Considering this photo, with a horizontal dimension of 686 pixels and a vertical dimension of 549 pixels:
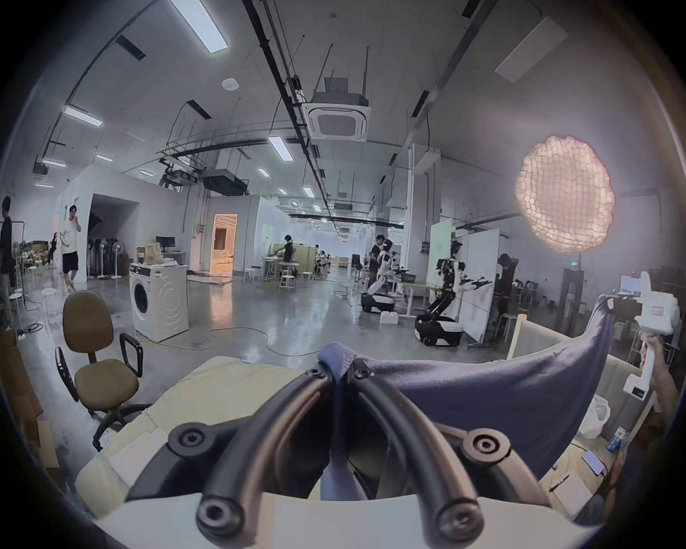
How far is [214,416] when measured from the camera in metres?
0.545

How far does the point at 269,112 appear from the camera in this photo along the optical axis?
166.32 inches

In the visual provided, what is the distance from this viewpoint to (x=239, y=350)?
193.3 cm

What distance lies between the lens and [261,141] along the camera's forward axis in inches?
154.06

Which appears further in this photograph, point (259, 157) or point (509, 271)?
point (259, 157)

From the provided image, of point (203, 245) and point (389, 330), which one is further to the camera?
point (203, 245)

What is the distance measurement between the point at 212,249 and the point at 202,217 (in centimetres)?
124.2

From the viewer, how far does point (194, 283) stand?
15.477ft

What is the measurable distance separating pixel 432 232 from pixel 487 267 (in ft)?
6.512

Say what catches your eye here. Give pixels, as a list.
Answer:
- shirt (501, 394)
- washing machine (157, 301)
- office chair (106, 383)

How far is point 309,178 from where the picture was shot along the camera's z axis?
695.5 centimetres

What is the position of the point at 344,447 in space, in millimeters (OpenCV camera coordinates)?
(0, 87, 78)

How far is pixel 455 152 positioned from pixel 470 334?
19.244 ft

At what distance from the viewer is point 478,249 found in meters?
2.847

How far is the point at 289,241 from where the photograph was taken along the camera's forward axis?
21.639 ft

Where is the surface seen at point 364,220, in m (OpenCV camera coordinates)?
(0.774, -2.027, 7.326)

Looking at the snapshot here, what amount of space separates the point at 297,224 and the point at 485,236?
6.205 m
